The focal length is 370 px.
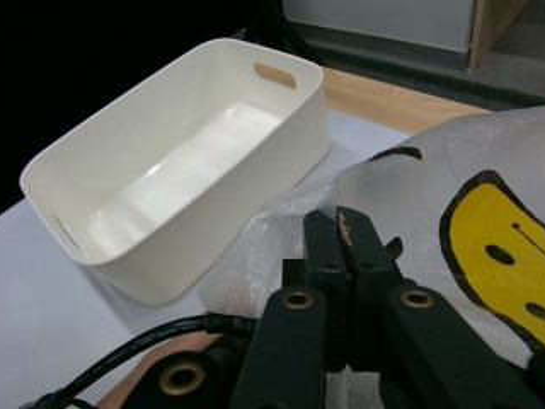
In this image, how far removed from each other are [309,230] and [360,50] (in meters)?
1.726

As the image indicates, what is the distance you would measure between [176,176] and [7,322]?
0.738 feet

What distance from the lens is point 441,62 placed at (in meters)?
1.412

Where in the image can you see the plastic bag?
(533, 256)

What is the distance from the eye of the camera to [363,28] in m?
1.569

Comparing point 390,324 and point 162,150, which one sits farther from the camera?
point 162,150

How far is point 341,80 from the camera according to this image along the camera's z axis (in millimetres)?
527

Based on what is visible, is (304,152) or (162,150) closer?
(304,152)

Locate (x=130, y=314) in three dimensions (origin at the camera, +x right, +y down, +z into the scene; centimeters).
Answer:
(-13.2, 10.2, 35.3)

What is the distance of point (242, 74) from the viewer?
467mm

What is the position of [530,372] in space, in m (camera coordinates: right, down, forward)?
(0.038, 0.025, 0.052)

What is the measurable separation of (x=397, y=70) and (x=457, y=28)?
10.43 inches

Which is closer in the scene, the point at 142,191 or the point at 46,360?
the point at 46,360

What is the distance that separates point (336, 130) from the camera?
43.3 cm

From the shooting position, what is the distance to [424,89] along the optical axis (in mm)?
1366

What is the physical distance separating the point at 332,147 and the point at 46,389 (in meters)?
0.355

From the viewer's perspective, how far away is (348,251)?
0.277 feet

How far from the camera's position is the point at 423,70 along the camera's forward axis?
56.53 inches
